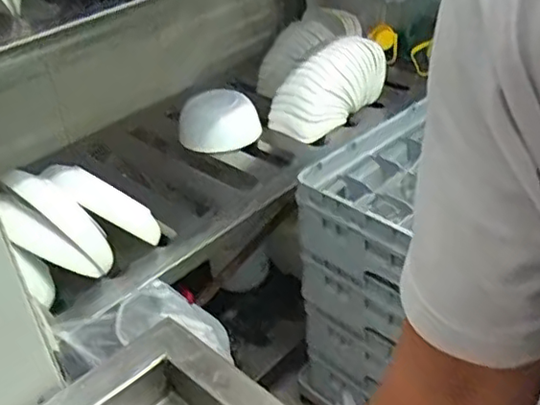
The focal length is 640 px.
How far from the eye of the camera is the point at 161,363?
60.1cm

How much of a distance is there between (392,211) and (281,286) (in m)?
0.486

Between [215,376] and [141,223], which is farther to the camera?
[141,223]

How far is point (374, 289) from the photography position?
1.061m

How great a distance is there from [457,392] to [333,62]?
1.025 meters

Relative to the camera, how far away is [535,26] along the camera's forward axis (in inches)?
9.67

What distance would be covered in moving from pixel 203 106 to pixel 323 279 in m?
0.444

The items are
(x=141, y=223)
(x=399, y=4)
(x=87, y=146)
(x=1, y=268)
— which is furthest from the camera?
(x=399, y=4)

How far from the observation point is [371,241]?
3.321ft

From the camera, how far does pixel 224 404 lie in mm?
561

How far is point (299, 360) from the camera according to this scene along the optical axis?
4.591 feet

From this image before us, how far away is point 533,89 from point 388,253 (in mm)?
774

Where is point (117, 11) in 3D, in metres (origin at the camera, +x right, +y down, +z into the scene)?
(-0.195, -0.243, 0.812)

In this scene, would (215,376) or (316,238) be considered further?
(316,238)

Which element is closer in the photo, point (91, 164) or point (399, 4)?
point (91, 164)

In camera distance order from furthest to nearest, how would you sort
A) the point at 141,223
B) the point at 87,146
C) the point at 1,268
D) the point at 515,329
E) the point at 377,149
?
the point at 87,146
the point at 377,149
the point at 141,223
the point at 1,268
the point at 515,329

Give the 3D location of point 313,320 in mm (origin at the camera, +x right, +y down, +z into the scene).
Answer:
(85, 231, 1255)

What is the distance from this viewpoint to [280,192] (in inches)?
45.53

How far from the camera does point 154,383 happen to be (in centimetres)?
59.7

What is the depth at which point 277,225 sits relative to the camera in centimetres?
144.3

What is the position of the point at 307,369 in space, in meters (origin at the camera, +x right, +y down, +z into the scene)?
(0.079, 0.351, 1.349)

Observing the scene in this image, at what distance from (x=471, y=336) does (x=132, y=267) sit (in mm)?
779

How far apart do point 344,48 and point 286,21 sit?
350 mm
